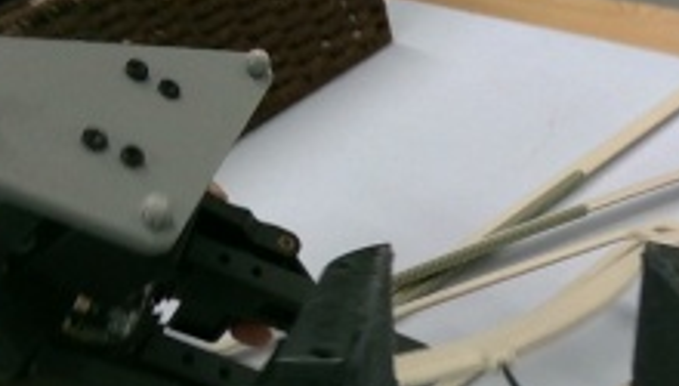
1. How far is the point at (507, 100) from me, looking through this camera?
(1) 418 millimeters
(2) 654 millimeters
(1)
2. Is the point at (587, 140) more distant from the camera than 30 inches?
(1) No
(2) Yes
(1)
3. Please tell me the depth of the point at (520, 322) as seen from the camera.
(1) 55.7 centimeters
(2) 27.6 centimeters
(2)
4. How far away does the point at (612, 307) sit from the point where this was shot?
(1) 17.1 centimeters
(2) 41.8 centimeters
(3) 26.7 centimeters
(3)
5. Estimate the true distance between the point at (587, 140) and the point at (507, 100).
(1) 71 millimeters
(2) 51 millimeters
(1)
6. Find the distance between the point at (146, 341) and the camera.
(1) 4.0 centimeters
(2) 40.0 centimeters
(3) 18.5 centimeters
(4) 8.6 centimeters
(3)
